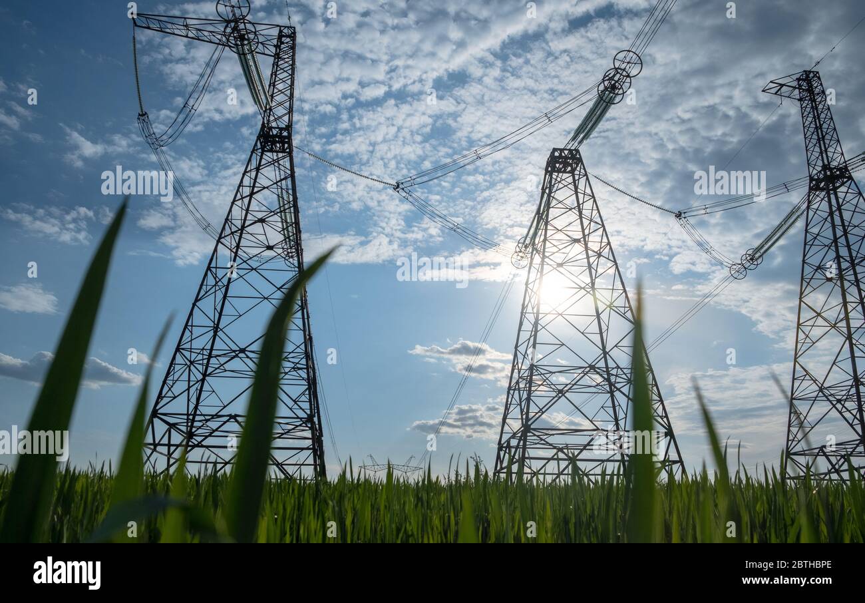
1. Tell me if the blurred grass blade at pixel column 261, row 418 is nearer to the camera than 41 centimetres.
Yes
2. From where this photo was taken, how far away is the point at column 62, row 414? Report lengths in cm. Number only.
29.4
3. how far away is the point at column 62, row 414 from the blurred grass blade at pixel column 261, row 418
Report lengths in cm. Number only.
9.1
